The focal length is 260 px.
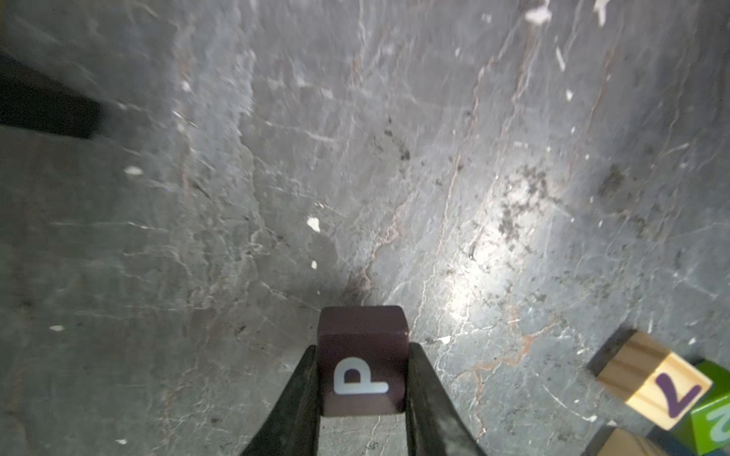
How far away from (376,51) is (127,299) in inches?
5.32

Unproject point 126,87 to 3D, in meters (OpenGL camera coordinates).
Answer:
(-0.084, 0.043, -0.089)

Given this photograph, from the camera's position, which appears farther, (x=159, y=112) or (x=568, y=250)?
(x=568, y=250)

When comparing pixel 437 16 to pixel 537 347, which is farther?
pixel 537 347

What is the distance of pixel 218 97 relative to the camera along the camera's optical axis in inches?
3.62

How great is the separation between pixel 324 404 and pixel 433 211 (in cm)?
7.6

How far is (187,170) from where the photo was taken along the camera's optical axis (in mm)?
96

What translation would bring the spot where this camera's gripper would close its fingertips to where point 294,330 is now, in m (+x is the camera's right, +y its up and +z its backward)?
(-0.031, 0.004, -0.017)

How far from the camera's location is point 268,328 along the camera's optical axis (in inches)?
4.37

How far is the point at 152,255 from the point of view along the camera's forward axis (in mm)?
102

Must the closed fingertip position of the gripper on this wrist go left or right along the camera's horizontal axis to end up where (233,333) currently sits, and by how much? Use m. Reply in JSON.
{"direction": "left", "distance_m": 0.057}

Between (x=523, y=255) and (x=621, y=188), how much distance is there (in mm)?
48

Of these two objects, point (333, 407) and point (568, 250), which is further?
point (568, 250)

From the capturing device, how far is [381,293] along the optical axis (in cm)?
11.1

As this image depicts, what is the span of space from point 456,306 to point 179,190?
0.122 metres

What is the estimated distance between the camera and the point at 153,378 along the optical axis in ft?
0.368

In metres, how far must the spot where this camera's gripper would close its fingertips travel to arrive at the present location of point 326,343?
0.024

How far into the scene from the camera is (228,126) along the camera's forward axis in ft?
0.309

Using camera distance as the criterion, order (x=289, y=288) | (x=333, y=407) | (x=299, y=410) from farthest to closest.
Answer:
(x=289, y=288) > (x=333, y=407) > (x=299, y=410)

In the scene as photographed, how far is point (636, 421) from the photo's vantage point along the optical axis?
13.5cm

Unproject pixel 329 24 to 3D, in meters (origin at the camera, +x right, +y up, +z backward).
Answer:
(-0.012, 0.064, -0.090)

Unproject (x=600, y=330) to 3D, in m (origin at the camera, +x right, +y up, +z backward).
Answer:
(0.113, -0.051, -0.122)

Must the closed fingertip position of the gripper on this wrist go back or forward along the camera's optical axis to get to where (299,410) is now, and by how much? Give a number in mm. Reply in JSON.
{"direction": "back", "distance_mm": 31}

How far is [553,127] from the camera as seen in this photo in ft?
0.334

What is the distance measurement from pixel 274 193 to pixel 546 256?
0.119 metres

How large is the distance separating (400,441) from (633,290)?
0.130 m

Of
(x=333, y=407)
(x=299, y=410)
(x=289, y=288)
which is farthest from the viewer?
(x=289, y=288)
